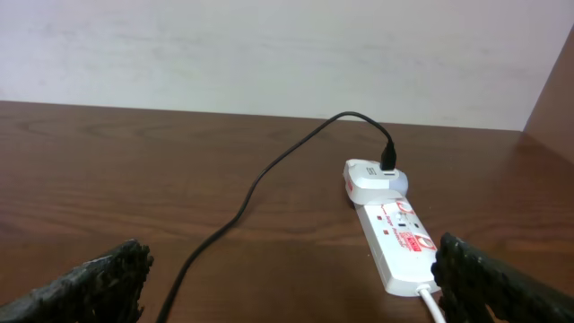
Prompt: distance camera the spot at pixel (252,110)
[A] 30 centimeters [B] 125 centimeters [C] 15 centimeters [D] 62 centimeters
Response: [D]

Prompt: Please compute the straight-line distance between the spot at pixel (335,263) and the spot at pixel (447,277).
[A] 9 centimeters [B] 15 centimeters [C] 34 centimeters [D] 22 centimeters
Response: [D]

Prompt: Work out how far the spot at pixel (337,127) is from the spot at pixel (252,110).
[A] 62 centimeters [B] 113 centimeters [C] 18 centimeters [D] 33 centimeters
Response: [C]

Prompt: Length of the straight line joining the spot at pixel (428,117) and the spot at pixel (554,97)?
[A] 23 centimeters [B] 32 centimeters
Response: [A]

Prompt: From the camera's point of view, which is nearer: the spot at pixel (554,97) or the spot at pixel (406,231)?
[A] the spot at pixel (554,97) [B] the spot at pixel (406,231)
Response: [B]

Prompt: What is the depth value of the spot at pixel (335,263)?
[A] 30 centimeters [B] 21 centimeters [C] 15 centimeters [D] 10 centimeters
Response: [A]

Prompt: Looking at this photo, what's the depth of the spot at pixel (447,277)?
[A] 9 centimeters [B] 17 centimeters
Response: [A]

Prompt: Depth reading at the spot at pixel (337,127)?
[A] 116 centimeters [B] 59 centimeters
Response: [B]

